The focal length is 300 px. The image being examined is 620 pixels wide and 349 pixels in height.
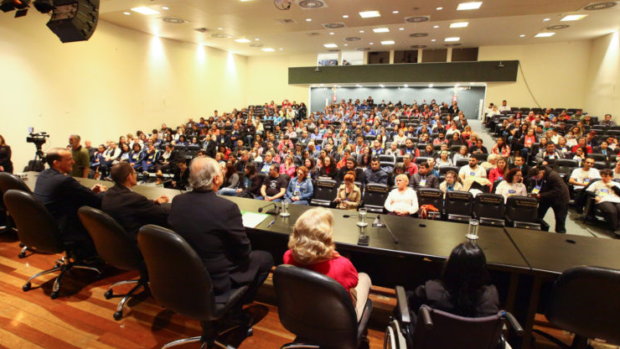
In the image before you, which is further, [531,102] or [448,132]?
[531,102]

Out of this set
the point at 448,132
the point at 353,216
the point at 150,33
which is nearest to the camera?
the point at 353,216

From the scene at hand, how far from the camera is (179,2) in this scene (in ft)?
24.3

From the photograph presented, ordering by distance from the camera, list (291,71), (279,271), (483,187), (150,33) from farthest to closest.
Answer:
1. (291,71)
2. (150,33)
3. (483,187)
4. (279,271)

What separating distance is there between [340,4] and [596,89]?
12038 mm

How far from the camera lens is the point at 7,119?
303 inches

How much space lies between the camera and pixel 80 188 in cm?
278

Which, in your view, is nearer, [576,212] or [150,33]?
[576,212]

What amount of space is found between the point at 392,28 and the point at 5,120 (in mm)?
11942

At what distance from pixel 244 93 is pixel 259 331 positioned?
17710 mm

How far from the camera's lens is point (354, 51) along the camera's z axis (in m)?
16.5

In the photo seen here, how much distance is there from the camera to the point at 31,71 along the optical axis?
26.5 ft

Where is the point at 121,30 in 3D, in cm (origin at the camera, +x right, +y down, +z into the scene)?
(-650, -497, 1040)

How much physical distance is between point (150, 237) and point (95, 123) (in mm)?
10495

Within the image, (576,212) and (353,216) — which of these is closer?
(353,216)

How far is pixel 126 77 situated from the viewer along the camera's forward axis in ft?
35.4

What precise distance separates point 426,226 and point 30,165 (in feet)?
28.3

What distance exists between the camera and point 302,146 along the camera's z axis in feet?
26.7

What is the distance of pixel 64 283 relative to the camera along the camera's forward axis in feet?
9.49

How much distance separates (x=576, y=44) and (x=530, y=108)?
3.16m

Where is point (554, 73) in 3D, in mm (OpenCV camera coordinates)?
(11217, -4629, 13552)

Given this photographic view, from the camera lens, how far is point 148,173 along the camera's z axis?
7.99m

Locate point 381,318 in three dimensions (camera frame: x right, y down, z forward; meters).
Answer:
(0.58, 1.15, 2.38)
